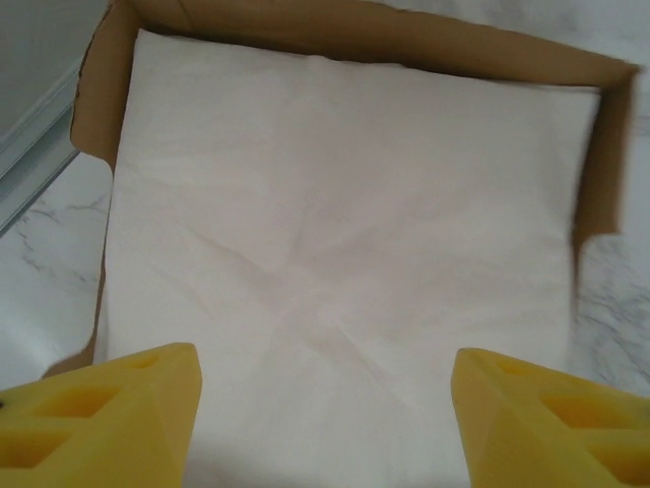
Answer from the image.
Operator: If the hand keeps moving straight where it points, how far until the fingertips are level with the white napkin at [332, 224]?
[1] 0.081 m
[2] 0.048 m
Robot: 1
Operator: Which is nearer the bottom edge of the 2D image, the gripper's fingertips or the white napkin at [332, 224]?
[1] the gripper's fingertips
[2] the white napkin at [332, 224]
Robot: 1
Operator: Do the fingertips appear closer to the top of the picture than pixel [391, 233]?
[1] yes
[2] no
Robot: 2
